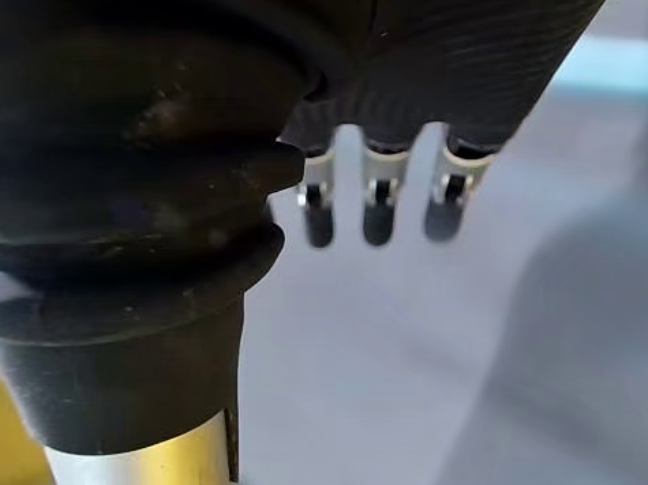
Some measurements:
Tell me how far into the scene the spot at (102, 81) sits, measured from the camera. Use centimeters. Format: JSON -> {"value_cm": 4.7}
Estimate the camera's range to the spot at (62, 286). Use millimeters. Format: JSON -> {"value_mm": 56}
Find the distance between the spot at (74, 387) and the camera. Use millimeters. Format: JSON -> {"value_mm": 62}
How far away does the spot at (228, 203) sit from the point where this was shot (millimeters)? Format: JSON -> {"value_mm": 61}
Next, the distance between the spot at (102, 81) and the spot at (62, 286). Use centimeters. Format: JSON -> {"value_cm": 2.8}
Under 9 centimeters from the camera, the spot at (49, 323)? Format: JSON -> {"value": true}
